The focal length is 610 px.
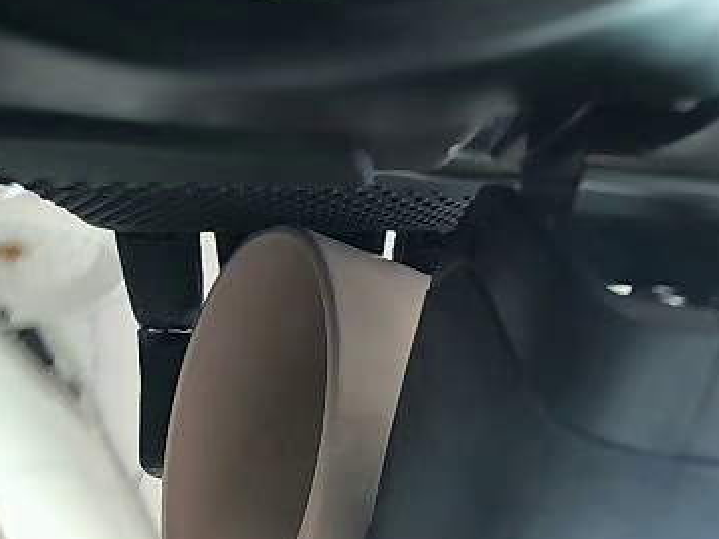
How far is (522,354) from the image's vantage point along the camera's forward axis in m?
0.061

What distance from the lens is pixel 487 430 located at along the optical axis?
0.208ft

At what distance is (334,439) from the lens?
0.086m

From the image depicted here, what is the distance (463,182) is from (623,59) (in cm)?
5.7

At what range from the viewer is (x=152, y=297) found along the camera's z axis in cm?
15.6

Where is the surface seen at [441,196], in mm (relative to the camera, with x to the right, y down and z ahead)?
(15, -13, 119)

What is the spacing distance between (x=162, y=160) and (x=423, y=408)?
0.040m

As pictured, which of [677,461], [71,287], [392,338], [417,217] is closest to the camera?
[677,461]

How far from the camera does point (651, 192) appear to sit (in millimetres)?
60

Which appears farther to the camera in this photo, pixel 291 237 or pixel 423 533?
pixel 291 237

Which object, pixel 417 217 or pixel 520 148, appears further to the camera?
pixel 417 217

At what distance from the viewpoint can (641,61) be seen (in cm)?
5.2

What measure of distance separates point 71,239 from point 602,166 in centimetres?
53.1

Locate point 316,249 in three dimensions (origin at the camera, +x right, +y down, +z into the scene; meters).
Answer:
(-0.008, -0.003, 0.108)

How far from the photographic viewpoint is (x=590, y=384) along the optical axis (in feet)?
0.187

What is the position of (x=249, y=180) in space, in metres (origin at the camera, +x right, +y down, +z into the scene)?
(-0.012, -0.009, 0.066)

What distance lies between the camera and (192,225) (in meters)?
0.126

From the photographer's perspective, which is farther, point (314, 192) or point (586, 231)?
point (314, 192)

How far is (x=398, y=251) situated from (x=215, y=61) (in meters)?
0.097

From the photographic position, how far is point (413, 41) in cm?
5.0

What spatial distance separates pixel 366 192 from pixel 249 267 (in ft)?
0.104

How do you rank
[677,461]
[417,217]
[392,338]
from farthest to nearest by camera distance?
[417,217] > [392,338] > [677,461]

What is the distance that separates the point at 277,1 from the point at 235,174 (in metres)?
0.020
